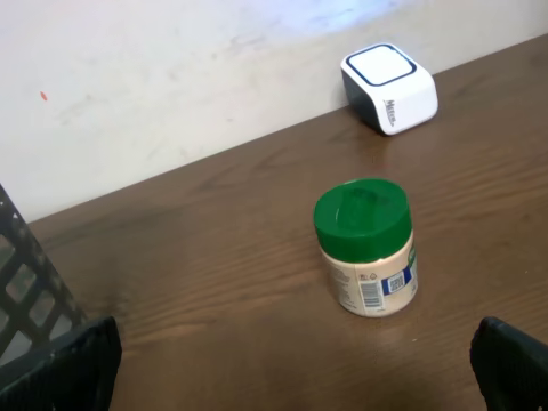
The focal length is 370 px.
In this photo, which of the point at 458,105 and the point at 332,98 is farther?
the point at 332,98

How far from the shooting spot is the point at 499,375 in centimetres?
8.2

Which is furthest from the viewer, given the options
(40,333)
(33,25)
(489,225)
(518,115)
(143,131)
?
(143,131)

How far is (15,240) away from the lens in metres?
0.232

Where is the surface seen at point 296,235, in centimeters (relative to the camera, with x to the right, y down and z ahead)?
(2.3, 3.1, 38.3)

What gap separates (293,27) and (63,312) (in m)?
0.467

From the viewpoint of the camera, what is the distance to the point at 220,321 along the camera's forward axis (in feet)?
1.050

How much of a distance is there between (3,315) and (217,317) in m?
0.155

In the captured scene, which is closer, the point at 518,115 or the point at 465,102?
the point at 518,115

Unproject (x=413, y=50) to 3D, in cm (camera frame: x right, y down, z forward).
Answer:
(22.8, -25.2, 58.9)

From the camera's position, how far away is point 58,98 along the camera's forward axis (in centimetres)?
53.0

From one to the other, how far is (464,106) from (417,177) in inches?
7.02

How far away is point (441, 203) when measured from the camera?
0.355 meters

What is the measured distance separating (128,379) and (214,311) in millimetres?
84

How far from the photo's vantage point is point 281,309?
310 millimetres

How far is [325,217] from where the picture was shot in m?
0.254

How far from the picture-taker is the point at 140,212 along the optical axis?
1.721 feet

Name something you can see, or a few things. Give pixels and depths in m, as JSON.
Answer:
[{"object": "barcode", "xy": [369, 293], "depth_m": 0.257}]
